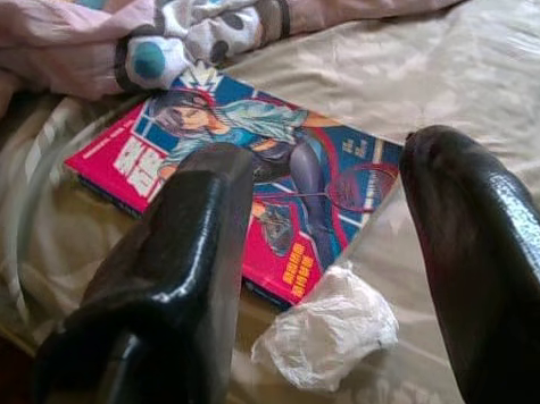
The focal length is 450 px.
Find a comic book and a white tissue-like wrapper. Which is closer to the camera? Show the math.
Comic book: pixel (323, 173), depth ≈ 33.7 cm
White tissue-like wrapper: pixel (316, 342), depth ≈ 25.3 cm
Depths: 25.3 < 33.7
Answer: white tissue-like wrapper
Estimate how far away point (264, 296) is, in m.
0.28
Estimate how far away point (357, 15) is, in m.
0.48
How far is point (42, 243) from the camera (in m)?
0.33
